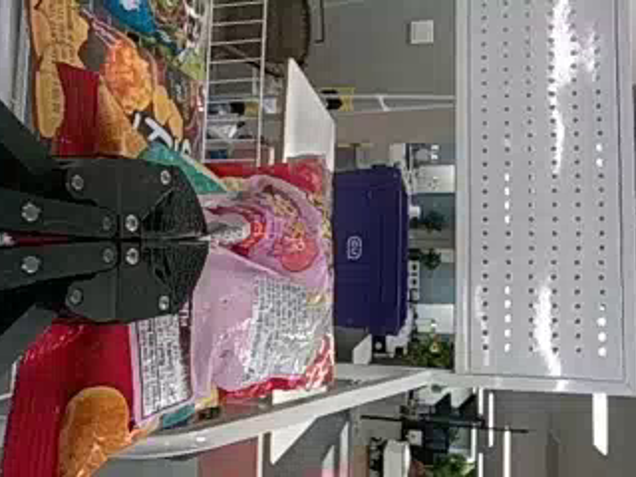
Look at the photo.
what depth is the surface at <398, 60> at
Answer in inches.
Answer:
88.5in
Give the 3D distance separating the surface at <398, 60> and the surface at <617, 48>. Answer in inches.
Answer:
76.2in
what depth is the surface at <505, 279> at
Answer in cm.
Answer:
46.6cm
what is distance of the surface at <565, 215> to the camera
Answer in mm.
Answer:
454mm
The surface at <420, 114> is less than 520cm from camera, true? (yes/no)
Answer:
yes
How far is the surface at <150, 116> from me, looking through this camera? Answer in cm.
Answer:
42.4cm
